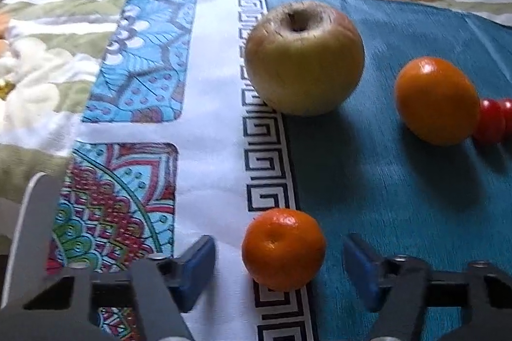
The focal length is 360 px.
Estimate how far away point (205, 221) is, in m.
0.180
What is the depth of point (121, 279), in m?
0.093
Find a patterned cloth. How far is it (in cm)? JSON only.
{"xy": [8, 19], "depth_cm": 58.8}
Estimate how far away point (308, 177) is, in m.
0.206
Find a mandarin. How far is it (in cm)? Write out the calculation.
Position in the image: (285, 245)
Opposite edges: (243, 240), (323, 260)
Span in the image = √((323 - 243)² + (260 - 240)²) = 82 px
Actual span ≈ 3.6 cm
Depth = focal length · actual span / span in the image = 360 · 3.6 / 82 = 15.8 cm
